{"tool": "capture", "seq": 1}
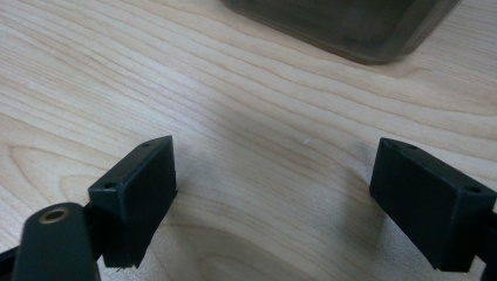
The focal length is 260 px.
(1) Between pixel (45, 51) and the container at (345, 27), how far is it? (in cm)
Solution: 16.0 centimeters
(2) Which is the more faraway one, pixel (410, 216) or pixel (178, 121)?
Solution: Pixel (178, 121)
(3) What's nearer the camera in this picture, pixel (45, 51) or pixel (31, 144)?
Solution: Pixel (31, 144)
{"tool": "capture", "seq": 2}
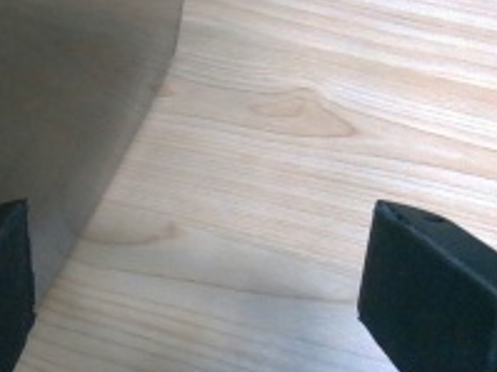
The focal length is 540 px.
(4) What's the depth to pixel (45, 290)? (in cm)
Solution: 14.6 centimeters
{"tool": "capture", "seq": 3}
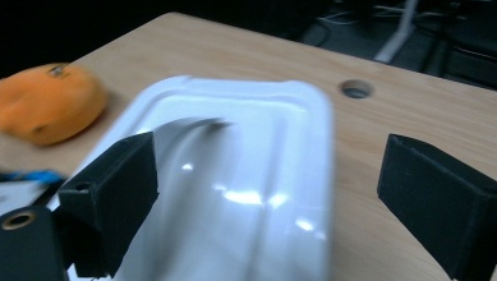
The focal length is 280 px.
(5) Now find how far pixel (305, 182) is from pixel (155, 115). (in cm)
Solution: 13.3 centimeters
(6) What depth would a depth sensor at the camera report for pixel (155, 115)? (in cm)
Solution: 22.5 centimeters
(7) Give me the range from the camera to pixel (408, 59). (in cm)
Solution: 154.8 centimeters
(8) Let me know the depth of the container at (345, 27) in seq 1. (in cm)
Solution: 12.3 centimeters
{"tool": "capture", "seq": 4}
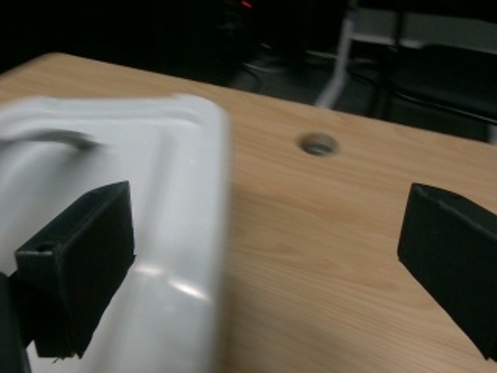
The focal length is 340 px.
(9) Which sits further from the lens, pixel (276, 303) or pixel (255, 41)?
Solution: Pixel (255, 41)
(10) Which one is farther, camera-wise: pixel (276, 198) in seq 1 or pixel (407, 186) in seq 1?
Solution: Pixel (276, 198) in seq 1
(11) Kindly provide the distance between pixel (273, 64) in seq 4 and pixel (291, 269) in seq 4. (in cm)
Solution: 199.0 centimeters
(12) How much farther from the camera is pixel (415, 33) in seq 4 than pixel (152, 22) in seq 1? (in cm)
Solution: 148.8 centimeters
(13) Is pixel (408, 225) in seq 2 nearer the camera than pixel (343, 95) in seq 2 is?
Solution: Yes
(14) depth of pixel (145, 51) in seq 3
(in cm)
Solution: 59.3 centimeters
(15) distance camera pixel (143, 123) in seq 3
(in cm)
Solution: 21.9 centimeters
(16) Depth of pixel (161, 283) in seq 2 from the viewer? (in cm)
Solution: 15.4 centimeters
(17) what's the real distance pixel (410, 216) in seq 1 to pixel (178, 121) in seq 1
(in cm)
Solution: 9.5 centimeters
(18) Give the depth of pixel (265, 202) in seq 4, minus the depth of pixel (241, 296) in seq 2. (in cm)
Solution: 19.1 centimeters
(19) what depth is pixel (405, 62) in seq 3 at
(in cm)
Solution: 152.7 centimeters
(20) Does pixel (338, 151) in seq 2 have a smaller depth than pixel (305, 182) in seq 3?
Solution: No
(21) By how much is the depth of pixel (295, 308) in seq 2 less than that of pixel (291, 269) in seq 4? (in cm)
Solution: 13.4 centimeters
